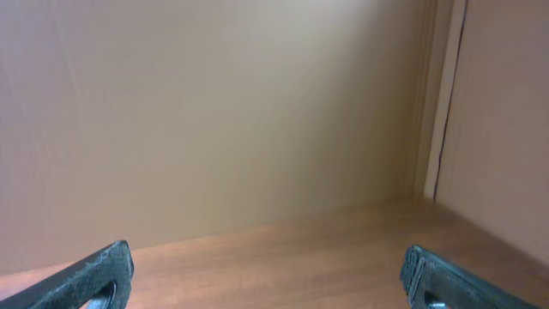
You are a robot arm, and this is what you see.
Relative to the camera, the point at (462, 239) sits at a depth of 21.8 inches.
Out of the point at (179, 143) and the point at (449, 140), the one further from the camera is the point at (449, 140).
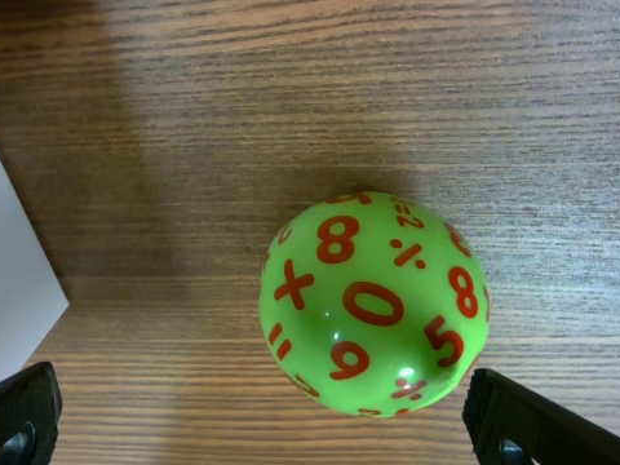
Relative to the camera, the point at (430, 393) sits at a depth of 4.1 inches.
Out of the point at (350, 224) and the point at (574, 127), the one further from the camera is the point at (574, 127).
